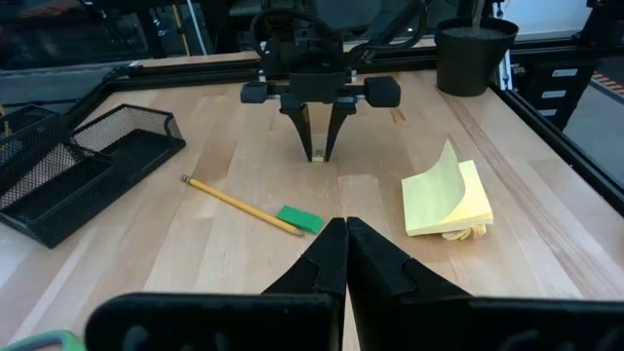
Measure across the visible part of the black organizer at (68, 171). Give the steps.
Physical size ≈ 11.7 cm
Opposite edges: (46, 116), (112, 201)
Apparent size = √((112 - 46)² + (201 - 116)²) = 108 px
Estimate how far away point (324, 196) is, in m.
0.363
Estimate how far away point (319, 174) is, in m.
0.395
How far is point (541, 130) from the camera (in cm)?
43.2
